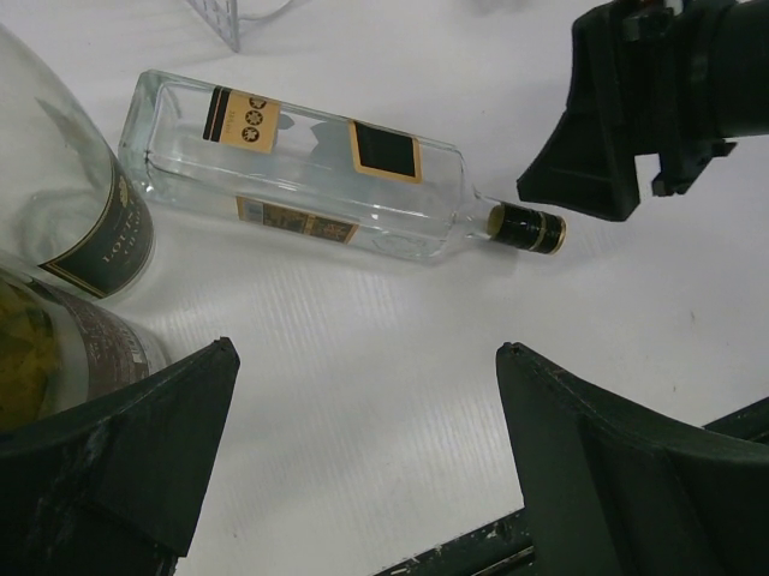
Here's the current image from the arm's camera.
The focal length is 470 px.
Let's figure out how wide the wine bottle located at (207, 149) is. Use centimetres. Best guess: 7.6 cm.
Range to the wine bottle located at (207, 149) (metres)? Depth: 0.264 m.
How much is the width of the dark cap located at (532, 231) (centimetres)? roughly 2.7 cm
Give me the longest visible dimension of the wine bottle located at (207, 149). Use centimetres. Maybe 28.4 cm.
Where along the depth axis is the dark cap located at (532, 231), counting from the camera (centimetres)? The dark cap located at (532, 231) sits about 32.4 cm away.
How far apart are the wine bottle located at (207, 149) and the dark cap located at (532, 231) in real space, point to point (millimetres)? Roughly 214 mm in a straight line.
